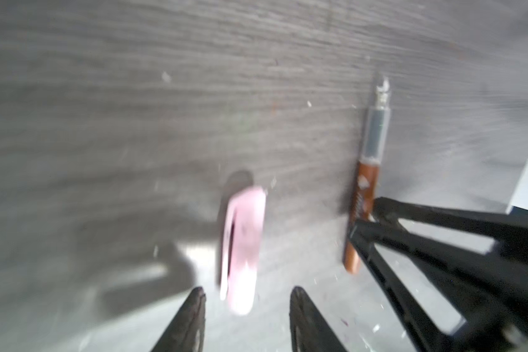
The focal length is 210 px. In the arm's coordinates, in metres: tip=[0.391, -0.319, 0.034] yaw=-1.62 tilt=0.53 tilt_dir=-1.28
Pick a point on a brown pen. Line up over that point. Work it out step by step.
Brown pen: at (380, 112)
Where the gripper would land: (235, 288)
Gap right in the image ≈ 0.095 m
Gap up in the image ≈ 0.077 m
Image right, in the arm's axes = (cos(yaw), sin(yaw)) = (cos(-1.62), sin(-1.62)) = (-0.049, -0.999)
Image up, in the arm's axes = (-sin(yaw), cos(yaw)) = (0.999, -0.049)
Move = gap right × image right + gap up × image up = 0.095 × (-0.049, -0.999) + 0.077 × (0.999, -0.049) = (0.072, -0.099) m
New position = tip + move = (0.391, -0.319) + (0.072, -0.099) = (0.463, -0.418) m
Length of the move = √(0.072² + (-0.099)²) = 0.122 m
Lined up to begin with (within 0.02 m)? 0.122 ≥ 0.02, so no
